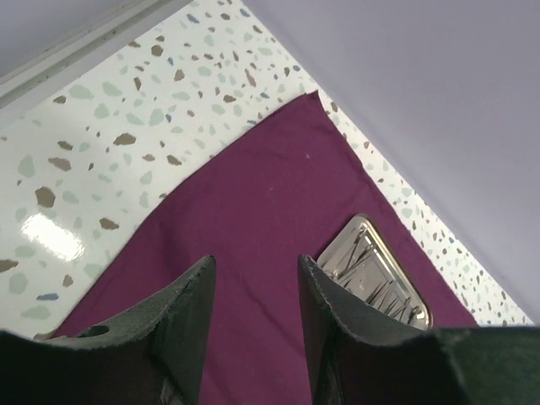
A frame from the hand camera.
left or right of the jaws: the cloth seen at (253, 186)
left

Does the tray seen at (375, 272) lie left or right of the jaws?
right

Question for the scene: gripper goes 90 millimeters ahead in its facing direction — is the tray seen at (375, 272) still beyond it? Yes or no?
yes

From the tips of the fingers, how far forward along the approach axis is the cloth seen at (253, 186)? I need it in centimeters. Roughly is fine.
24 centimeters

